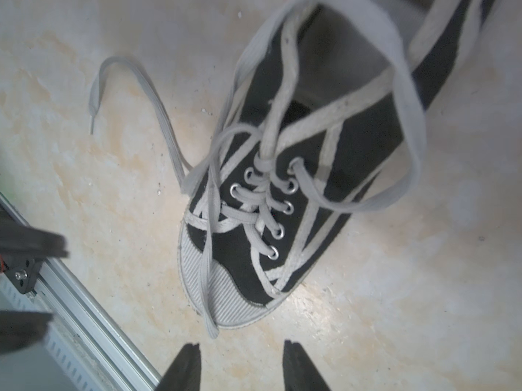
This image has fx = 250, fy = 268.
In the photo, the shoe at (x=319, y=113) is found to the right of the gripper.
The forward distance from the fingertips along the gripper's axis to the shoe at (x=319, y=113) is four centimetres.
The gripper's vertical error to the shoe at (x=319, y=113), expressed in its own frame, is eight centimetres up.
